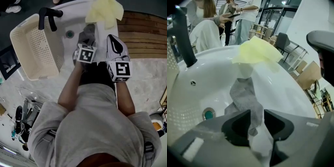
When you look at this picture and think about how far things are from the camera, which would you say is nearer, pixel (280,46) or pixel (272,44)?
pixel (280,46)
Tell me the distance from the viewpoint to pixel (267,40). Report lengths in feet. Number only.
4.4
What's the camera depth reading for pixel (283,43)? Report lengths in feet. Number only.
2.8
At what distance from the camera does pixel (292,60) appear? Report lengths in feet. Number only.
4.3
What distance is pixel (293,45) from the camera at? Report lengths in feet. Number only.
3.7
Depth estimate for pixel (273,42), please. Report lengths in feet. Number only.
4.4
